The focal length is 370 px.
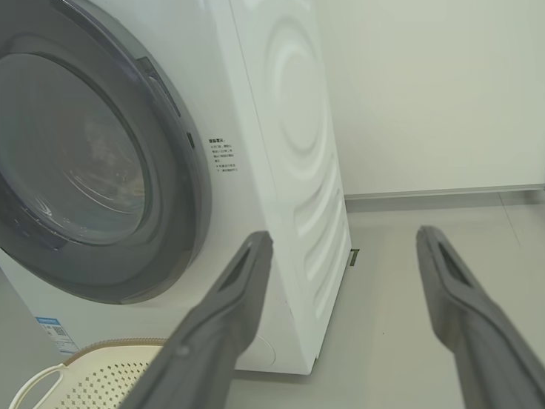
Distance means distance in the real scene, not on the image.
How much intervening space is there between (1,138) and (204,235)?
35.8 cm

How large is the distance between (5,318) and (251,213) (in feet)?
3.187

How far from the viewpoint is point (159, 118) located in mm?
453

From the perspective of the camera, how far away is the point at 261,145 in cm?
49.7

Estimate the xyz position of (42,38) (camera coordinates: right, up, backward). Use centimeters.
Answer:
(-27.0, 19.8, -47.5)

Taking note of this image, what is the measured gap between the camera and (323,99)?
2.419 ft

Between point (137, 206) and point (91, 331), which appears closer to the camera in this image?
point (137, 206)

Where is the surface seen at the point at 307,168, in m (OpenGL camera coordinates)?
(0.064, 0.065, -0.650)

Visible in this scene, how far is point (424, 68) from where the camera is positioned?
87.9 centimetres

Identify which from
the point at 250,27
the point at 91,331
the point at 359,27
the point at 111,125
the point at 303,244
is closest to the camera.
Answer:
the point at 250,27

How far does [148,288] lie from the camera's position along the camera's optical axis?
0.595 metres

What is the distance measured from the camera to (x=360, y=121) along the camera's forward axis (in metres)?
0.994

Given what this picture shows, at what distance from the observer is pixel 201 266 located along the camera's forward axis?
23.17 inches

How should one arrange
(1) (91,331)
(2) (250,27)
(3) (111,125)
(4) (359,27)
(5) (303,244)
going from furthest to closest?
(4) (359,27)
(1) (91,331)
(5) (303,244)
(3) (111,125)
(2) (250,27)

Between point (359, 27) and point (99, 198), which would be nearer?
point (99, 198)

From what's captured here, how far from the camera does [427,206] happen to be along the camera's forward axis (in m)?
1.090

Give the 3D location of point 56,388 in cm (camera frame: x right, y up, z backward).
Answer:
(-33.8, -29.2, -65.1)

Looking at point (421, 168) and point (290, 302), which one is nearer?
point (290, 302)

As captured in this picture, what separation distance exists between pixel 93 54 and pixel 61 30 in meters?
0.045

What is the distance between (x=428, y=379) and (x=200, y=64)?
58.7 centimetres

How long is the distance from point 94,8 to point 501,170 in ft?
3.233

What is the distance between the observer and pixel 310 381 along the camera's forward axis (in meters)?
0.653

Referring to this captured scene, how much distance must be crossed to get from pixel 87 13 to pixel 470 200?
3.452 ft
